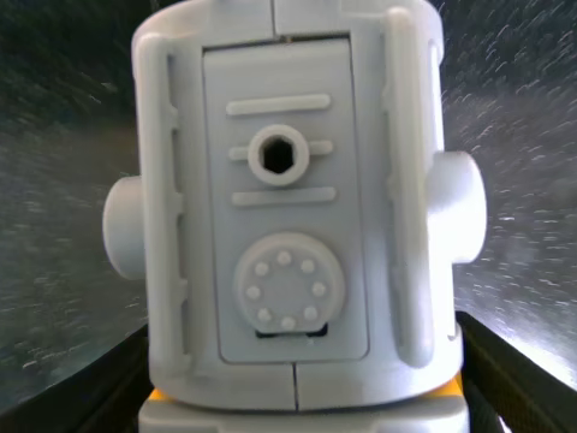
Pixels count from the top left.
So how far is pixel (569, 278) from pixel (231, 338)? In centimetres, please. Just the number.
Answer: 13.6
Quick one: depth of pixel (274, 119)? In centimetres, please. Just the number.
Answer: 6.7
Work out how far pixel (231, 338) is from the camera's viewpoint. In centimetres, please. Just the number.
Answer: 6.6
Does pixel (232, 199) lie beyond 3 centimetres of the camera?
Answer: Yes
